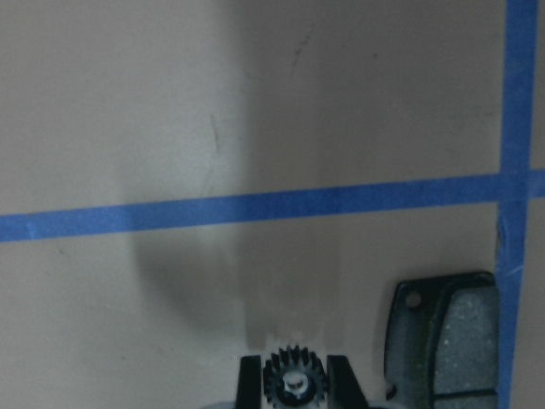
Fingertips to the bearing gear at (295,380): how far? around 0.4 in
